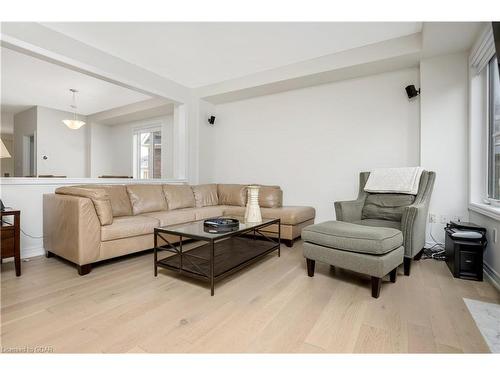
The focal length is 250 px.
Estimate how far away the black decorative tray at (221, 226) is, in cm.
214.5
